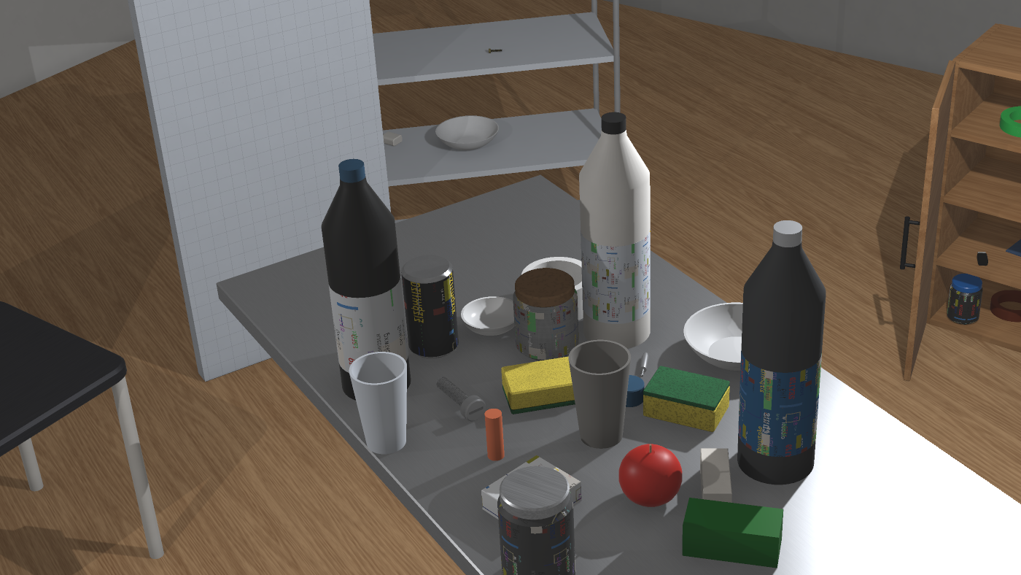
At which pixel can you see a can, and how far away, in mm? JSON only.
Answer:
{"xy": [430, 306], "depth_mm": 1943}

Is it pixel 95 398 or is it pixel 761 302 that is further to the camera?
pixel 95 398

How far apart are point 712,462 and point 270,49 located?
1856mm

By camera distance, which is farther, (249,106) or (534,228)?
(249,106)

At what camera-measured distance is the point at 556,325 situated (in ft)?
6.361

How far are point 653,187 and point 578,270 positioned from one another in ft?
7.276

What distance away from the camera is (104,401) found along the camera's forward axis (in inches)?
138.35

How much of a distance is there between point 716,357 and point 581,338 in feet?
0.592

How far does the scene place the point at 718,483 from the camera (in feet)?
5.566

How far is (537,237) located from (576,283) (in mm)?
170

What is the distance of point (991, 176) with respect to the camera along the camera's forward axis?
3510 mm

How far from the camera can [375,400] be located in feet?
5.814

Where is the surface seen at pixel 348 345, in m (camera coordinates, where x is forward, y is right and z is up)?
(1.876, -0.199, -0.071)

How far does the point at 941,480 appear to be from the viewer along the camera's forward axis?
1731 millimetres

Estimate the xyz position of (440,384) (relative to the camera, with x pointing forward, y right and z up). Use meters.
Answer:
(1.906, -0.087, -0.121)

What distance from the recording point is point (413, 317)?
1.961m

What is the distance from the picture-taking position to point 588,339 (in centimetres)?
200.4

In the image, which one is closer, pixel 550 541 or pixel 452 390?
pixel 550 541
